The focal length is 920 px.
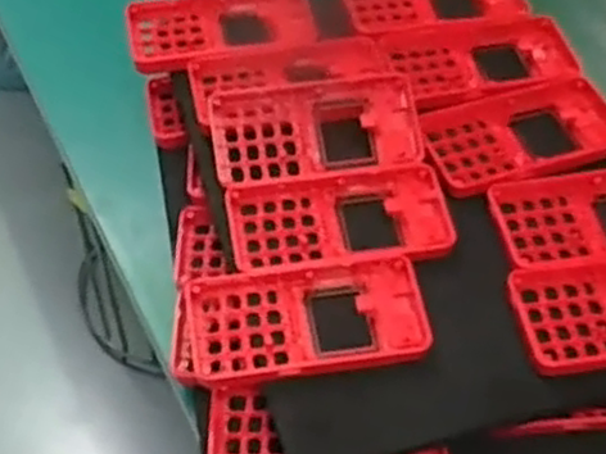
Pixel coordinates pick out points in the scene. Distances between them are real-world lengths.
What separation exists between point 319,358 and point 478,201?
149 mm

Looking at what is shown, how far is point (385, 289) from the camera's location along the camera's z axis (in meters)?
0.496

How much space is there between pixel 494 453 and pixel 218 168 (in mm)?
224

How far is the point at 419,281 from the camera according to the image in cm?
50.7

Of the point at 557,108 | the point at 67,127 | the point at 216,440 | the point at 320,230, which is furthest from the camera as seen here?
the point at 67,127

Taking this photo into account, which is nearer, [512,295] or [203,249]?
[512,295]

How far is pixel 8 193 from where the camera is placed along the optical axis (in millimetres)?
1781

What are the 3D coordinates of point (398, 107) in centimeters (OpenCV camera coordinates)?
(5.8, -7.3, 56.8)

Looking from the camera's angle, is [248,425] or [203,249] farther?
[203,249]

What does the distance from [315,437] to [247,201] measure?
14.7 cm

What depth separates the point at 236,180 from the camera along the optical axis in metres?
0.540

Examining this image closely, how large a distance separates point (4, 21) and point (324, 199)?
3.777 feet

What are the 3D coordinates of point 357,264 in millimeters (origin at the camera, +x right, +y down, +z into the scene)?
(30, 21, 504)

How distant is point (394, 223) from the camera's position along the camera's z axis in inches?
20.65

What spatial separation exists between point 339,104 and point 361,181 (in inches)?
2.16

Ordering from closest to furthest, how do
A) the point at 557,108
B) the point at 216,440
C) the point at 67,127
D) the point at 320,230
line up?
the point at 216,440
the point at 320,230
the point at 557,108
the point at 67,127

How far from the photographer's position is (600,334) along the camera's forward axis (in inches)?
19.08

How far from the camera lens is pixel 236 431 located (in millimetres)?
481

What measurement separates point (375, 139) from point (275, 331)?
14.7cm

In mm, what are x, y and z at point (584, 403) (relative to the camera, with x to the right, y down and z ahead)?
(145, 91, 468)

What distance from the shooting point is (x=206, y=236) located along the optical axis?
1.870 feet

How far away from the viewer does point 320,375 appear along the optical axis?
1.531 feet
